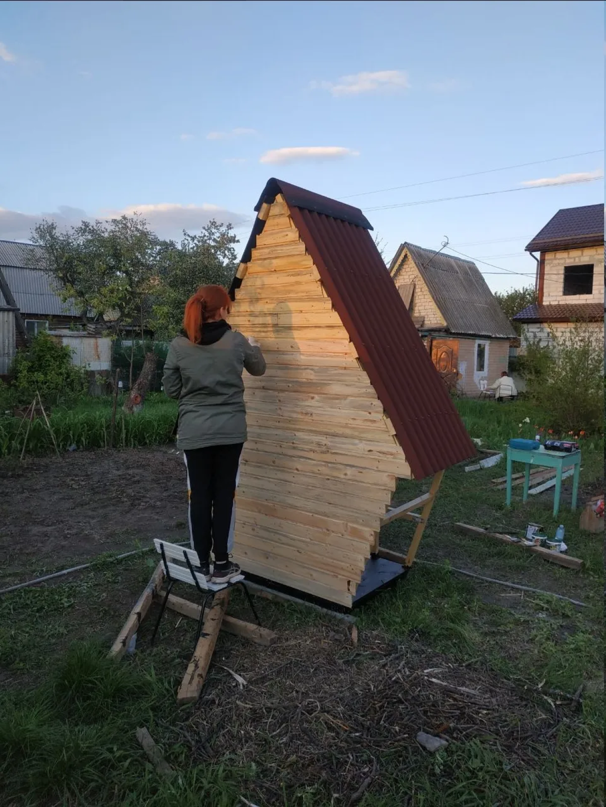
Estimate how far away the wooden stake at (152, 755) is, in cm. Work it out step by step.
Edge pixels: (137, 727), (168, 778)
Actual size ≈ 28.8 cm
Apparent size = √((168 − 137)² + (778 − 727)²) = 60 px
Focal length ≈ 560 px
Distance = focal length × actual size ÷ apparent size = 560 × 28.8 ÷ 60 = 268.8 cm
